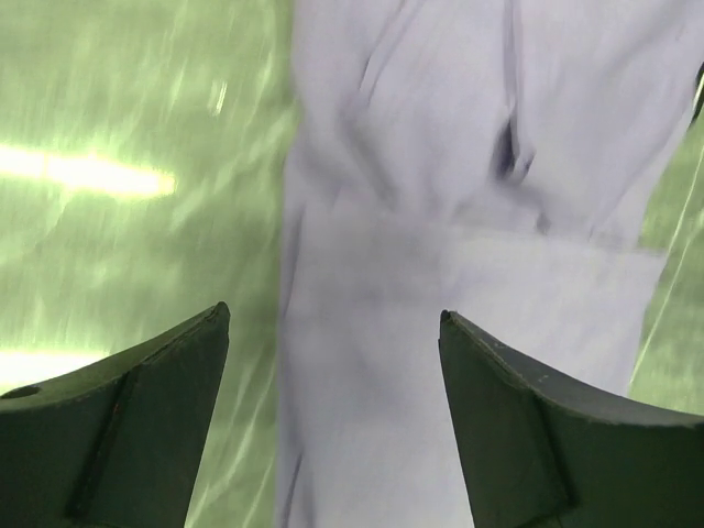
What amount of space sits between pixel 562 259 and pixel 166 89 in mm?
278

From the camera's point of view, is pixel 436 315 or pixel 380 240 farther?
pixel 436 315

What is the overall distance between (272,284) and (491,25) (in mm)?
207

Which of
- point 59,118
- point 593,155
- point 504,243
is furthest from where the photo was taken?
point 593,155

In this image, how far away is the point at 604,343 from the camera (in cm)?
34.1

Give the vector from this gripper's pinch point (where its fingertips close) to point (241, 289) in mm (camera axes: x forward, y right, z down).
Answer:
(78, -52, -6)

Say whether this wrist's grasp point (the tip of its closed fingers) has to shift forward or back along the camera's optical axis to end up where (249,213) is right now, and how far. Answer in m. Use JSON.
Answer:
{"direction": "forward", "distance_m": 0.075}

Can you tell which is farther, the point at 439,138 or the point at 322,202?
the point at 439,138

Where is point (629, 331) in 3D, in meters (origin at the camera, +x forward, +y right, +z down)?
(0.352, 0.230, 0.054)

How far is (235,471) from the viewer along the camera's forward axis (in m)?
0.236

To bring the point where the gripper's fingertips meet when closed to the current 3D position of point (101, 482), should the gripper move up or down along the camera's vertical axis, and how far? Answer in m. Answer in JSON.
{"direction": "down", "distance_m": 0.020}

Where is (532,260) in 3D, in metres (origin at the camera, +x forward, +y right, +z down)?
(0.302, 0.129, -0.005)

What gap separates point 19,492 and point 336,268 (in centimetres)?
19.2

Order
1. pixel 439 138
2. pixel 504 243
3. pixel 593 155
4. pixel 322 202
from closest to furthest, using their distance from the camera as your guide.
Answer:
1. pixel 322 202
2. pixel 439 138
3. pixel 504 243
4. pixel 593 155

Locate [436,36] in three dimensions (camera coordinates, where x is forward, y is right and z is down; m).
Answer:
(0.254, 0.051, -0.137)

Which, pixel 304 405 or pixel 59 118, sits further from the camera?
pixel 304 405

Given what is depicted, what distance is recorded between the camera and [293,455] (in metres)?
0.248

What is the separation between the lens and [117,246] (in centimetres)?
20.2

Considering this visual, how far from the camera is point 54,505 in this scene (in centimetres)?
6.7

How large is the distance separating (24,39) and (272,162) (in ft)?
0.376

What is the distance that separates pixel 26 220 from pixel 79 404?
0.524ft

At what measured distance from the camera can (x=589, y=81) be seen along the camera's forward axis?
299 mm

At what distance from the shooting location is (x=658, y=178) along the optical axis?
1.133 ft

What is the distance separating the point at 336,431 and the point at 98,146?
19.7 centimetres

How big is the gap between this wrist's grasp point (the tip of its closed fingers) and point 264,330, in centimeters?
9.6

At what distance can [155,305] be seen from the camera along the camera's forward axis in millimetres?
212

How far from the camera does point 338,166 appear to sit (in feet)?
0.787
